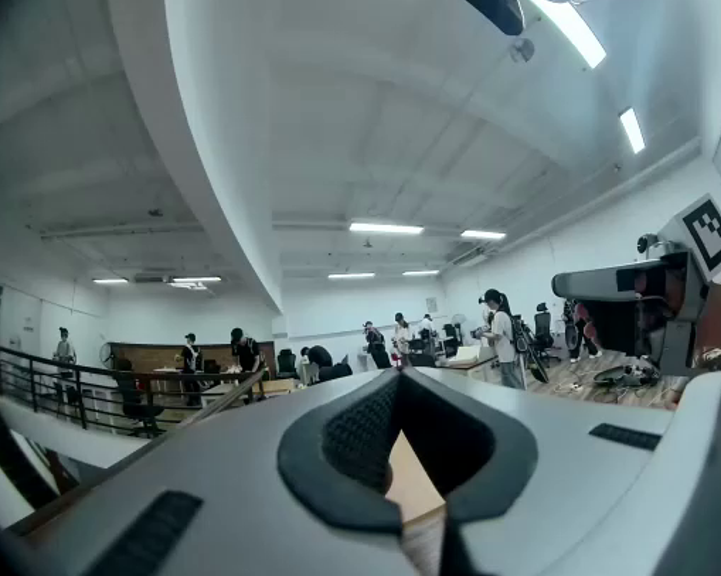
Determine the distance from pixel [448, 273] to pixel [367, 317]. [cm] 336.8 centimeters.
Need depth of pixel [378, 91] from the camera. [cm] 184.9 centimeters.
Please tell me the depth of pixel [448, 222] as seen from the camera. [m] 4.987 meters.
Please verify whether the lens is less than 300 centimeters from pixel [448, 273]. No.
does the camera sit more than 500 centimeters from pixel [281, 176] No.
